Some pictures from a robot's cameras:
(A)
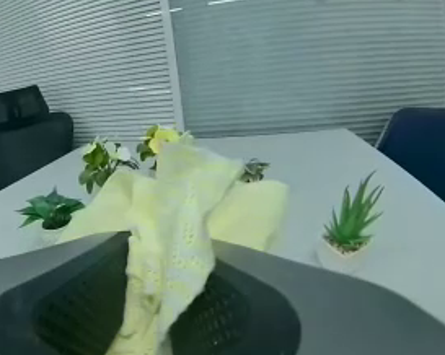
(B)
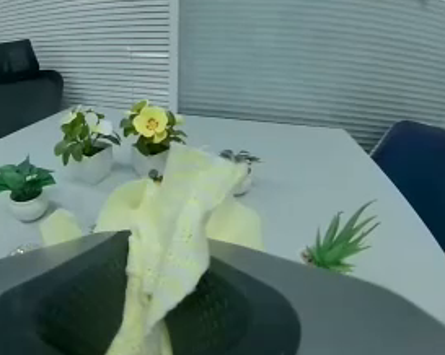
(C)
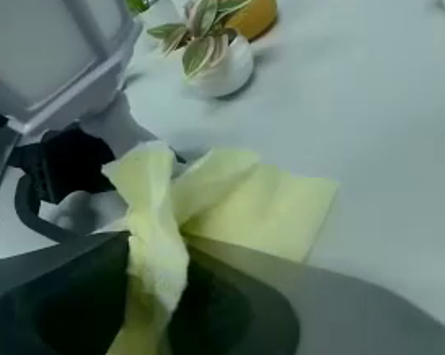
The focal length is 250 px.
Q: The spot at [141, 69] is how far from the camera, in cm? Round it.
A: 34 centimeters or so.
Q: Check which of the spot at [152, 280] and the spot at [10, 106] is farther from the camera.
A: It's the spot at [152, 280].
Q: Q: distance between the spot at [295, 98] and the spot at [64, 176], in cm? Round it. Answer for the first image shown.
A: Best guess: 81 centimeters.
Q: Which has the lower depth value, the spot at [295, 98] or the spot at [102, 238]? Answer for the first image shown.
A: The spot at [102, 238] sits closer.
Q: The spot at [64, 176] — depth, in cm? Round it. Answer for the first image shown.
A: Maybe 62 centimeters.
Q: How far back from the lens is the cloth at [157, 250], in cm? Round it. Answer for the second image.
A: Its depth is about 11 centimeters.
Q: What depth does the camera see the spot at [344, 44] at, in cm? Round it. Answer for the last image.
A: Maybe 19 centimeters.
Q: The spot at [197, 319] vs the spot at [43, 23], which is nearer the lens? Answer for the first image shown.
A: The spot at [197, 319], by the look of it.
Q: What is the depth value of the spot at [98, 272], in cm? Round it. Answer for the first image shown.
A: I'd say 8 centimeters.
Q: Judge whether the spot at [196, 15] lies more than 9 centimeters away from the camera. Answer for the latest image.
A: yes
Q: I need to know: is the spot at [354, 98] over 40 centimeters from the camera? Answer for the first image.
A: yes
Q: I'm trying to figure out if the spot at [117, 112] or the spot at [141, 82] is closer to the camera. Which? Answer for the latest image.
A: Closer: the spot at [117, 112]
